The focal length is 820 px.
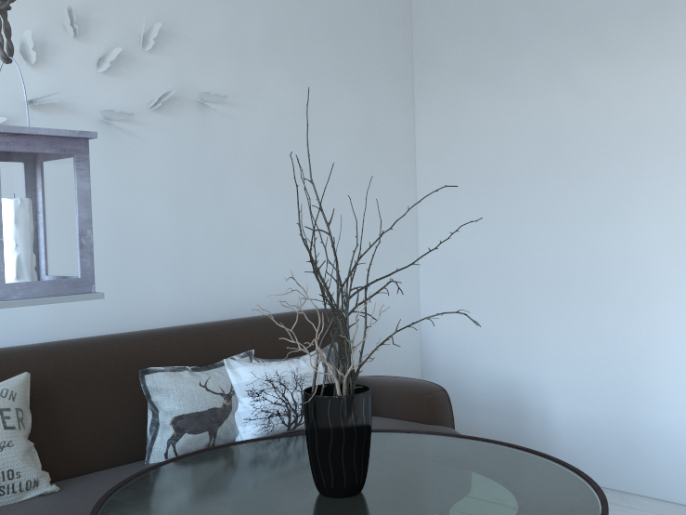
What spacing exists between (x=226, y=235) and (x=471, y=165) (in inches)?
52.3

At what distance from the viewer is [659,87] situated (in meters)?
3.39

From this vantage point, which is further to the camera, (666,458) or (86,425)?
(666,458)

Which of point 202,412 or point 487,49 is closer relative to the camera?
point 202,412

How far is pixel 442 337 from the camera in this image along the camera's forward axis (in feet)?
14.0

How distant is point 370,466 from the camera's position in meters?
2.38

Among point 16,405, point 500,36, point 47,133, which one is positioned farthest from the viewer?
point 500,36

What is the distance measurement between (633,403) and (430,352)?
3.70ft

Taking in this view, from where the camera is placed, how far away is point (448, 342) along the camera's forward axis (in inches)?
167

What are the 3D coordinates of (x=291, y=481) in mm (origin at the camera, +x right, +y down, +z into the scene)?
(-139, 613, 2252)

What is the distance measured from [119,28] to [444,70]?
5.65 ft

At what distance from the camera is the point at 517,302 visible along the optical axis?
155 inches

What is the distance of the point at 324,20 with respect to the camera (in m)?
3.87

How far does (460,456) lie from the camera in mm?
2440

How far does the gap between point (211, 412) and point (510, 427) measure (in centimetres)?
176

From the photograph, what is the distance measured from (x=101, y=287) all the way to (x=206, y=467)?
96 cm

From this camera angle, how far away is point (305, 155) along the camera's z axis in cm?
379

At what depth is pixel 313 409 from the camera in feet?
6.83

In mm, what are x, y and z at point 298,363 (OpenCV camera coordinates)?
(-166, 396, 3070)

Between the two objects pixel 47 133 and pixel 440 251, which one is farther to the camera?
pixel 440 251

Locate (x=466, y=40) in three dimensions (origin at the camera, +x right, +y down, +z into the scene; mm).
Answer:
(611, -1072, 4067)

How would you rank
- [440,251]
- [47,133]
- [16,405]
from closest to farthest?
[47,133], [16,405], [440,251]

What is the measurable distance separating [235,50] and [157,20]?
0.38 m
